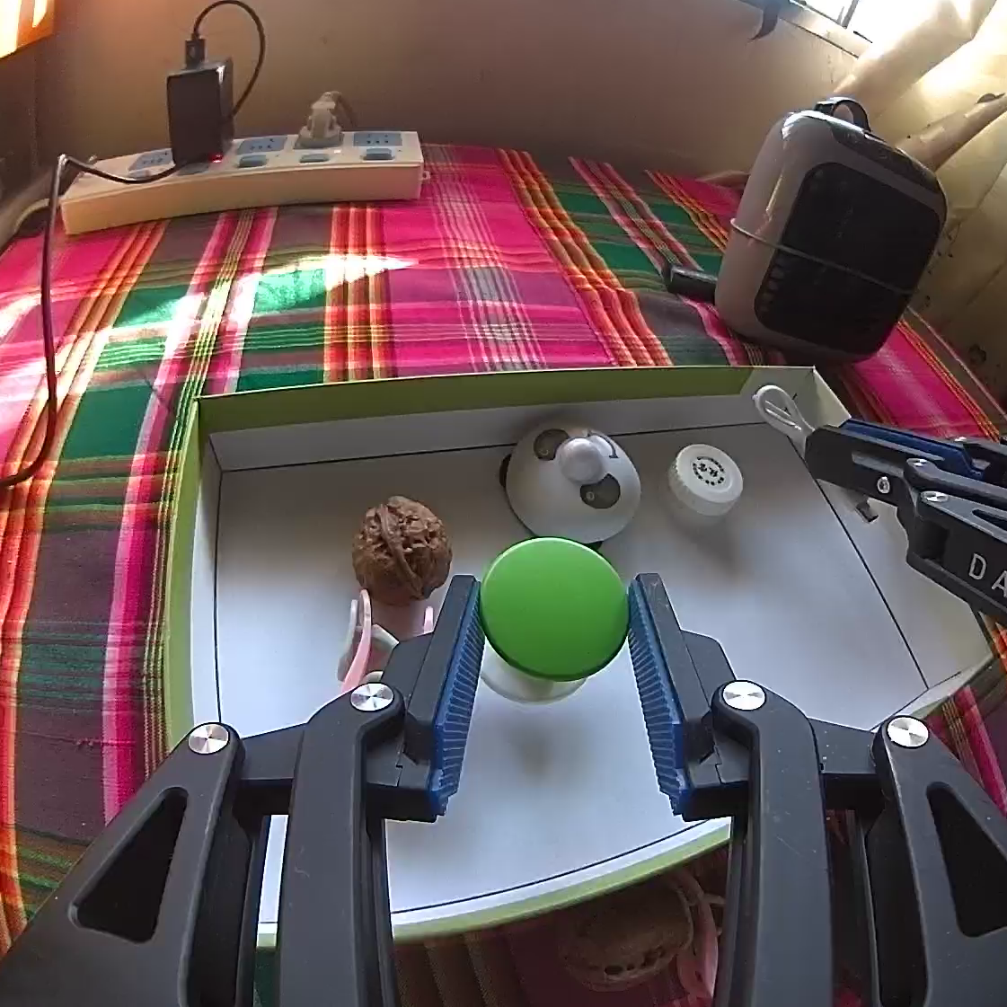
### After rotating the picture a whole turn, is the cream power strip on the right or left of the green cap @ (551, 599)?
left

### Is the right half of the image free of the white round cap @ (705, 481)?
no

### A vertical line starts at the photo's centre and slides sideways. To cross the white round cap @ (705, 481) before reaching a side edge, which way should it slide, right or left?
right

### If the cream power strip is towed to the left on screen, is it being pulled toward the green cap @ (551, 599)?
no

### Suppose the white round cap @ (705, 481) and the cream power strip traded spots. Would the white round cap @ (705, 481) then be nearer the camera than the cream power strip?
no

